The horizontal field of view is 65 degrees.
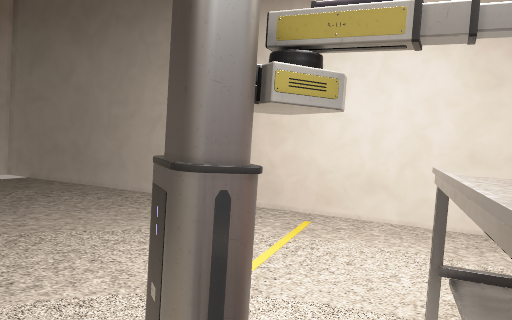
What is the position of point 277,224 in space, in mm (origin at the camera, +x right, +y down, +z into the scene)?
(246, 738, 4566)

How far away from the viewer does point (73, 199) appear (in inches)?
207.34

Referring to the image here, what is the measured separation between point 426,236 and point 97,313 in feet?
11.908

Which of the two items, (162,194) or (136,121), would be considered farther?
(136,121)

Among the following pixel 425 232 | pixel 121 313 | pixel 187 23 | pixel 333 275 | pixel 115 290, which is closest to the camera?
pixel 187 23

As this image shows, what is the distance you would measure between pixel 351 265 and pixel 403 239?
1.314m

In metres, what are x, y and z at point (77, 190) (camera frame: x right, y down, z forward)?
(-2.698, 0.461, 6.033)

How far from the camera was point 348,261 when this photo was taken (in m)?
3.302

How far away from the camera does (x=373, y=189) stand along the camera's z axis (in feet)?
16.855

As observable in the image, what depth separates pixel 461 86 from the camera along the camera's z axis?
476.4 cm

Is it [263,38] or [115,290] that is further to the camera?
[263,38]

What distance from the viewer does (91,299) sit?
223.7 centimetres

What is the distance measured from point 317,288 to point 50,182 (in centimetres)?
559.8

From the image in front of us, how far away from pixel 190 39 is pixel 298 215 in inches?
178.86

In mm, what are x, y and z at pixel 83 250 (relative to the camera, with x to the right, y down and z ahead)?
(-1347, 707, 3117)

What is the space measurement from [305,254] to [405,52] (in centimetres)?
300.8

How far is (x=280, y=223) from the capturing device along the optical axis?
463.2 cm

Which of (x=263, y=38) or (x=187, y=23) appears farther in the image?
(x=263, y=38)

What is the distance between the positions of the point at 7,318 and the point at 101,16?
566.7 cm

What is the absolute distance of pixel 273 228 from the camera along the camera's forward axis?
171.07 inches

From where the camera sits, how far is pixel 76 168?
6.766 metres

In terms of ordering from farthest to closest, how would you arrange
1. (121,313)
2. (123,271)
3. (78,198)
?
(78,198)
(123,271)
(121,313)

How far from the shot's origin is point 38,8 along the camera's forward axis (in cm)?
695.4
